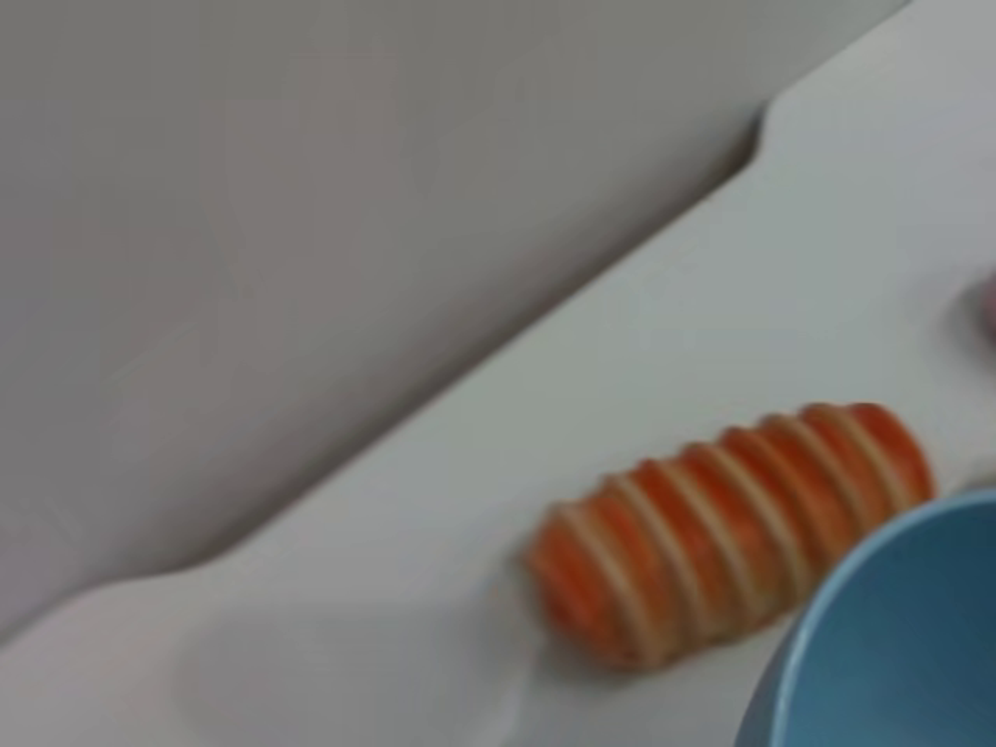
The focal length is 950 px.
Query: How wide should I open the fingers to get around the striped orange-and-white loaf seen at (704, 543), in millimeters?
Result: 60 mm
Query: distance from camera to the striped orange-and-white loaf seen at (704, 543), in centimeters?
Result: 29.9 cm
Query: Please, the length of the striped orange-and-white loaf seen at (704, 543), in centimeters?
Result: 13.7 cm
